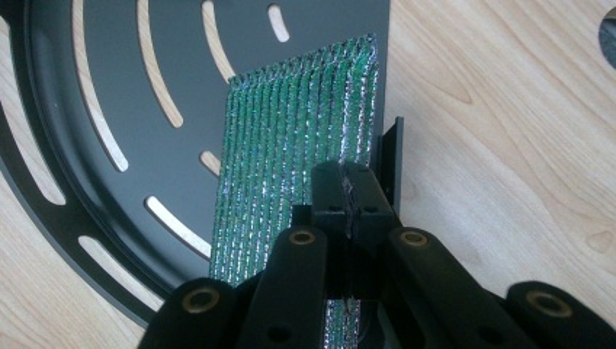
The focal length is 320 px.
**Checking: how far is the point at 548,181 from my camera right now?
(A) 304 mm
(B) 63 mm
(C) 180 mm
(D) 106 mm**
C

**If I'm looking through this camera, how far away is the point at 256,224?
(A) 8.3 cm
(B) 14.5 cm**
B

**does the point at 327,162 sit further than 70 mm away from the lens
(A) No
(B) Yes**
B

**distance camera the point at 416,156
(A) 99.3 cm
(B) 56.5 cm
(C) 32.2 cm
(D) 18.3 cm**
D

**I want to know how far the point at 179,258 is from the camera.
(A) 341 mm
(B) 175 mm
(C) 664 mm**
B

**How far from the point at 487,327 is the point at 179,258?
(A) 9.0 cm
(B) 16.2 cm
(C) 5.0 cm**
B

